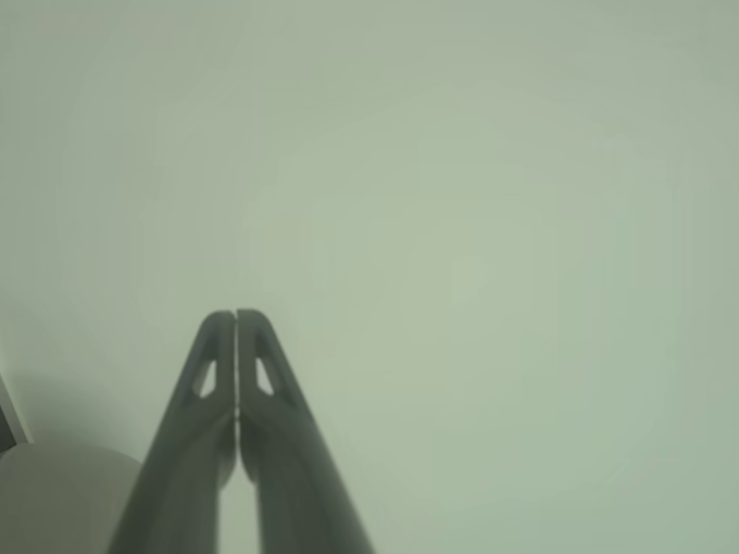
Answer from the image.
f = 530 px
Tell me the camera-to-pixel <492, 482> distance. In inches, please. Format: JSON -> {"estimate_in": 38.6}
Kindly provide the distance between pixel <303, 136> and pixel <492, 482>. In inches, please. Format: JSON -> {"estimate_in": 27.1}
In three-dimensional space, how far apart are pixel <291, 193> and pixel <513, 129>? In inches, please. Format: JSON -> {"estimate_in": 10.7}
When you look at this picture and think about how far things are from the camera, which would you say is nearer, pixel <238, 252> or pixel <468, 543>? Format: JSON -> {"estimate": "pixel <238, 252>"}
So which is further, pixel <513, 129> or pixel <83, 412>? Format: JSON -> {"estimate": "pixel <83, 412>"}
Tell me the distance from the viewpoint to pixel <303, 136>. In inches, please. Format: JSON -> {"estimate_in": 25.3}
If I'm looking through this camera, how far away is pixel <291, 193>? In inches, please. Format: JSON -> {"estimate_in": 26.7}
